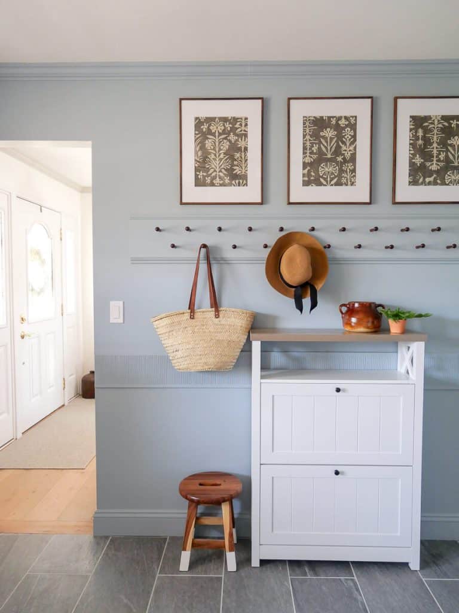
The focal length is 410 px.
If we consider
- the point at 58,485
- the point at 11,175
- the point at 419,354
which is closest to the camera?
the point at 419,354

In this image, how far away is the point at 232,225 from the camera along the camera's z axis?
2.14 meters

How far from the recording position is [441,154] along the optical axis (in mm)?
2098

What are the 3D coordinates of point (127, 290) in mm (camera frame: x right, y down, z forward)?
(-538, -87, 2180)

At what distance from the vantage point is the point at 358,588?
180 centimetres

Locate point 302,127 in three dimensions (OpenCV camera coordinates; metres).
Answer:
(0.37, -0.91, 2.11)

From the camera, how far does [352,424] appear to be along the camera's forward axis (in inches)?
75.4

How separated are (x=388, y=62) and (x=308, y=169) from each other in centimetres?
66

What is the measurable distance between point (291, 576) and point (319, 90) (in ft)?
7.69

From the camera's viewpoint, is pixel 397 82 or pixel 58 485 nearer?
pixel 397 82

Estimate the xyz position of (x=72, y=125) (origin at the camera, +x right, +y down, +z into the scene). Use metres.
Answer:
(-0.81, -0.94, 2.14)

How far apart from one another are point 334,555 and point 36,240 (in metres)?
3.51

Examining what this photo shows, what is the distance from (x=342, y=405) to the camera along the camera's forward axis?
1911mm

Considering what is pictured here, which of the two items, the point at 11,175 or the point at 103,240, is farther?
the point at 11,175

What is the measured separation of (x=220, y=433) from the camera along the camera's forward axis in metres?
2.19

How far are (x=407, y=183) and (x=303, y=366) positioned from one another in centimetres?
107

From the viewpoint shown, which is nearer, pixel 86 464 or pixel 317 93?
pixel 317 93

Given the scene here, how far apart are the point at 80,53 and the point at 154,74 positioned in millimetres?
361

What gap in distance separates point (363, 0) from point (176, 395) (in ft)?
6.38

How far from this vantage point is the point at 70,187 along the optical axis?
4625mm

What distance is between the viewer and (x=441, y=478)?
2.17m

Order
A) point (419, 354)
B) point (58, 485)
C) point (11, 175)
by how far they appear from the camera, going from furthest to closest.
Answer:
point (11, 175) → point (58, 485) → point (419, 354)

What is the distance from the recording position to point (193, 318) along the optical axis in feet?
6.42
